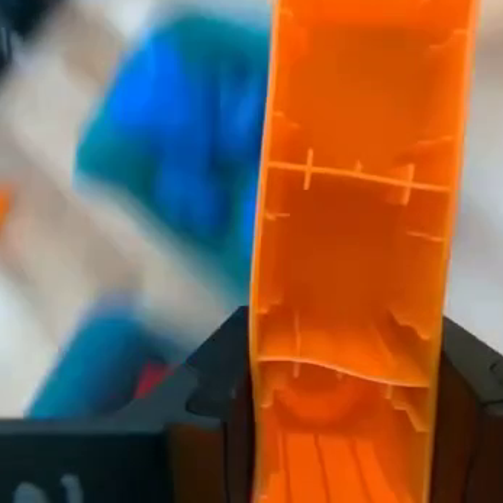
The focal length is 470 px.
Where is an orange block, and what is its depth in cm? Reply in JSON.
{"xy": [371, 58], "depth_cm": 9.1}
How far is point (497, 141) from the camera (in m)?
0.255
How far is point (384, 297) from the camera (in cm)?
9.0
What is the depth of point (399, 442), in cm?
8.3
